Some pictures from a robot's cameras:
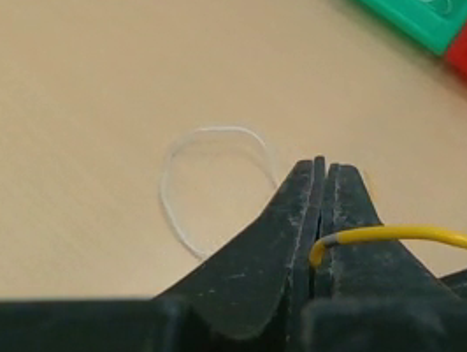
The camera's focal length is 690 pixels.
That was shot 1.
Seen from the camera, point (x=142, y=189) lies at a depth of 482 millimeters.
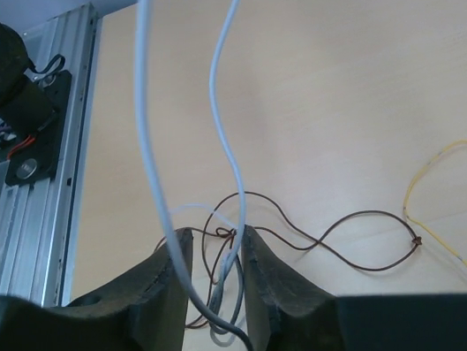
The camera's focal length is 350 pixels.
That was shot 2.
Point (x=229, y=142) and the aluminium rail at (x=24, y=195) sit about 261 millimeters from each other.
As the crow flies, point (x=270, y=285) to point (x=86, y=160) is 392 millimeters.
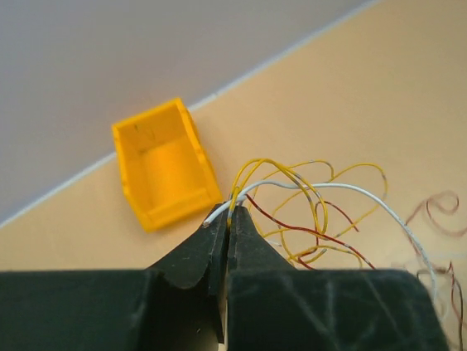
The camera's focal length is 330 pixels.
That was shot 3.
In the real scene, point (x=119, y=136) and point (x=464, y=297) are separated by 510 millimeters, point to point.
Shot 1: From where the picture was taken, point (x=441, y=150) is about 551 millimeters away.
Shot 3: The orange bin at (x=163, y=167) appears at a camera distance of 553 millimeters.
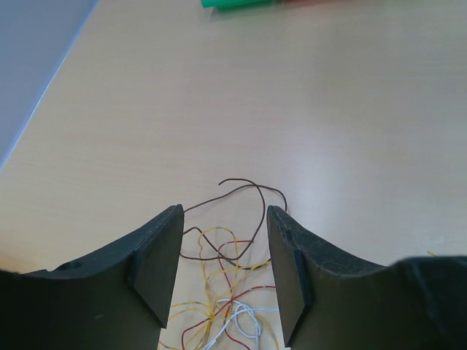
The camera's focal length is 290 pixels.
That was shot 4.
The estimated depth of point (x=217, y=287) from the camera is 292 millimeters.
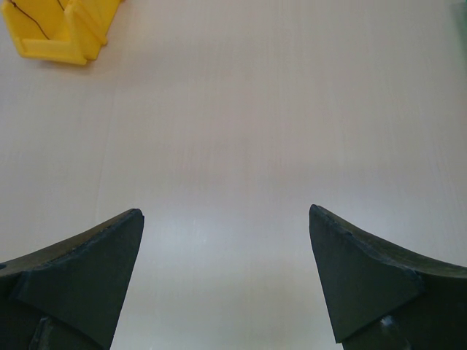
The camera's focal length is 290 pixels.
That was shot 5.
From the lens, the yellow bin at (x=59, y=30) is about 474 millimeters away.
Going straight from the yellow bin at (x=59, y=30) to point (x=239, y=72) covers 326 millimeters.
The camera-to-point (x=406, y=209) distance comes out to 307 millimeters.
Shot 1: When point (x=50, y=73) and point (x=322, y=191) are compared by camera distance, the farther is point (x=50, y=73).
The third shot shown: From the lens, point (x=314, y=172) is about 488 millimeters away.
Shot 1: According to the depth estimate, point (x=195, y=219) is 478 millimeters from the camera.
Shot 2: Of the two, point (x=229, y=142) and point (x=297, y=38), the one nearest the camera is point (x=229, y=142).
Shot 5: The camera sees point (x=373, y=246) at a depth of 91 millimeters.
